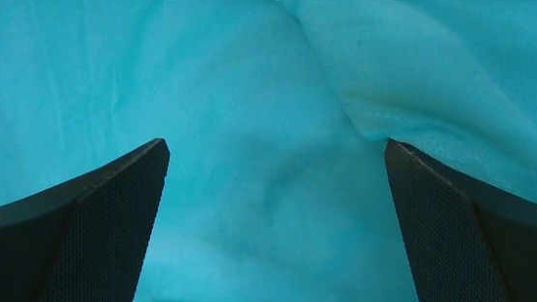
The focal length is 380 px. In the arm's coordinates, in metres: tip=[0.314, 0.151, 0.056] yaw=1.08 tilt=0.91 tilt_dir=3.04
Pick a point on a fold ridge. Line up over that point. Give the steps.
Fold ridge: at (337, 26)
Spot straight below the gripper: (312, 134)
Error right in the picture ≈ 0.018 m
Error up in the picture ≈ 0.048 m
Picture right, in the arm's axes = (cos(yaw), sin(yaw)) = (cos(1.08), sin(1.08)) = (0.471, 0.882)
Picture up, in the arm's axes = (-sin(yaw), cos(yaw)) = (-0.882, 0.471)
Move = error right * picture right + error up * picture up = 0.018 * (0.471, 0.882) + 0.048 * (-0.882, 0.471) = (-0.034, 0.038) m
New position = tip + move = (0.314, 0.151) + (-0.034, 0.038) = (0.280, 0.189) m
Distance to move = sqrt((-0.034)^2 + 0.038^2) = 0.051 m
Lined up to begin with (within 0.02 m)? 0.051 >= 0.02, so no
